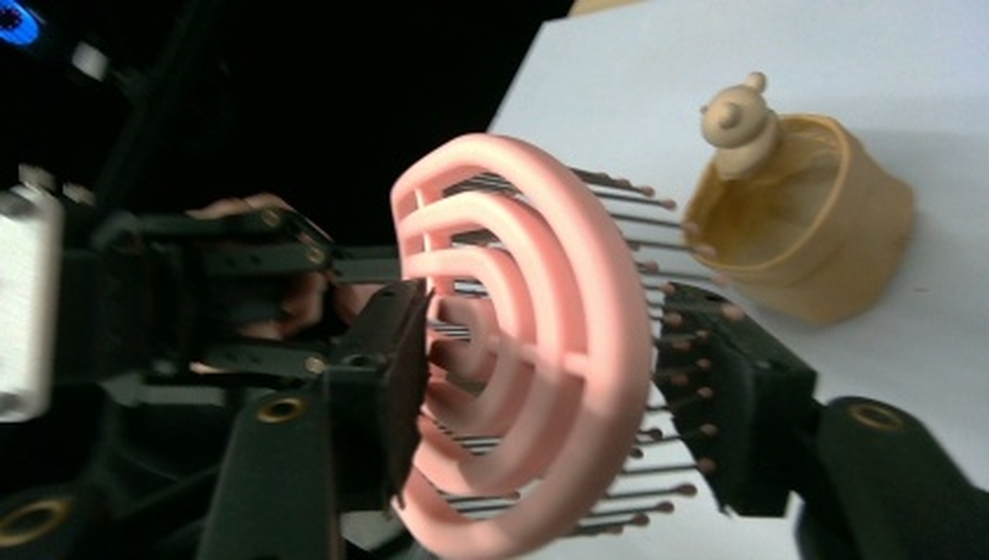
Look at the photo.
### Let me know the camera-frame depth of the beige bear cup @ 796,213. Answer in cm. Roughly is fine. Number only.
25

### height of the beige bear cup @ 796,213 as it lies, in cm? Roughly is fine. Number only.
10

